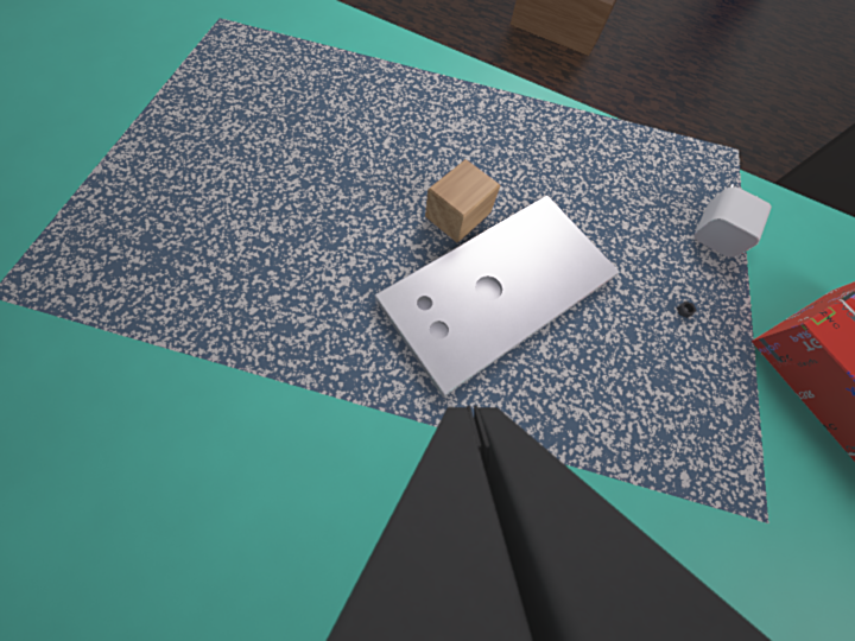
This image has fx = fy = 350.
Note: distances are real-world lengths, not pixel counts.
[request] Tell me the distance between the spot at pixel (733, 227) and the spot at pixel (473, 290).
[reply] Roughly 7 inches
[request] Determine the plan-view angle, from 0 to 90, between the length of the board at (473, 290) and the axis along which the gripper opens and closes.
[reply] Roughly 35°
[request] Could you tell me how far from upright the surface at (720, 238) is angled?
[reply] Roughly 0°
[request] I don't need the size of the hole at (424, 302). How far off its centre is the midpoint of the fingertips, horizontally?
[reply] Roughly 3 inches
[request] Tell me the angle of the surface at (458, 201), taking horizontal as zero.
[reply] Roughly 1°
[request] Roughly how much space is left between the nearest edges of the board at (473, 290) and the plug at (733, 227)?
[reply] Roughly 3 inches
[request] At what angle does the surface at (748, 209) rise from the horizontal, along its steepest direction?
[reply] Roughly 0°
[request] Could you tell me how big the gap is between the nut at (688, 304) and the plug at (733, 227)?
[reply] Roughly 2 inches
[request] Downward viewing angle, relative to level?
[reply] Roughly 68°
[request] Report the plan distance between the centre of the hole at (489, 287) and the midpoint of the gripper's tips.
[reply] Roughly 4 inches
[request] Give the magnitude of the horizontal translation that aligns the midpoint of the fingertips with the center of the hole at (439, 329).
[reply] Roughly 3 inches
